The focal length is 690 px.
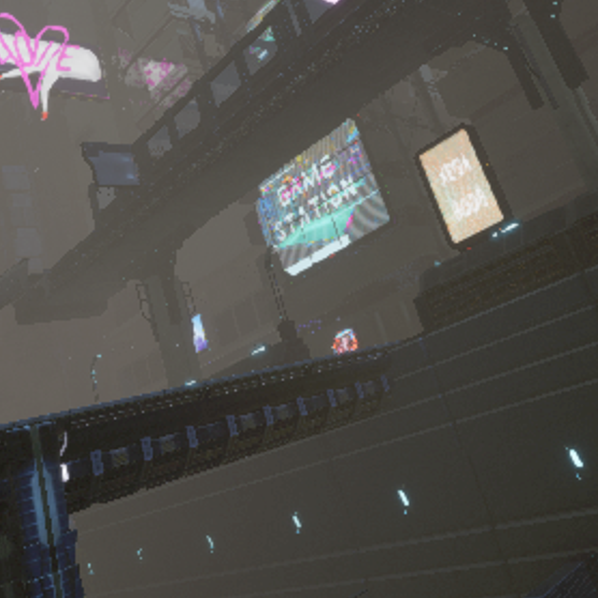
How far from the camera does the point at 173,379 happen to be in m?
39.8

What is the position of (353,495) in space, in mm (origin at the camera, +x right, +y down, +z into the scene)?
(1998, 6889, 27086)

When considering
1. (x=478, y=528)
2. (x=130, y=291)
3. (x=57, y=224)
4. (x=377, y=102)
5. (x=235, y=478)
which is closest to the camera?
(x=478, y=528)

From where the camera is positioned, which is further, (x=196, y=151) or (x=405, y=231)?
(x=405, y=231)

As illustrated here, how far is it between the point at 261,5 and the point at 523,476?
1411 inches

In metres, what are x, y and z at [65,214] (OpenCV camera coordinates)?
(-26.43, -10.01, 77.41)

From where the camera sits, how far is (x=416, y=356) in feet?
79.3

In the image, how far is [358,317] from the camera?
39958mm

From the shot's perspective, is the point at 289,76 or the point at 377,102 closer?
the point at 289,76

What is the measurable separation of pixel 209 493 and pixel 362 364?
516 inches

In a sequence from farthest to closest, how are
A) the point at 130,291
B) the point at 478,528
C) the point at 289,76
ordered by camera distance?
the point at 130,291, the point at 289,76, the point at 478,528

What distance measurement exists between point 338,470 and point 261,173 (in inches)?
618

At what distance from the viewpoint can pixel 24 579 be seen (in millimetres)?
15453

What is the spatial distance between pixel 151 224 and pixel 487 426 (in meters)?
22.6

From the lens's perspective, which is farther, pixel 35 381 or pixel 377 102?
pixel 35 381

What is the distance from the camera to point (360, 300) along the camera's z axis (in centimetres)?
4149

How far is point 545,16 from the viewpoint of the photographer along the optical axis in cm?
2309

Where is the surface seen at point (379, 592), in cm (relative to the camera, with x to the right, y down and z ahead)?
(280, 984, 2636)

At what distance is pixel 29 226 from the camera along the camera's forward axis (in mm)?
77143

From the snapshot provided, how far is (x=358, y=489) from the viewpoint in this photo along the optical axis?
88.3 ft

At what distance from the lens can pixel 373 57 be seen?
1059 inches

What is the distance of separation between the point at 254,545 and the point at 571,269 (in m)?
18.3

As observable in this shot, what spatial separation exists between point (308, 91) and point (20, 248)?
55808 mm
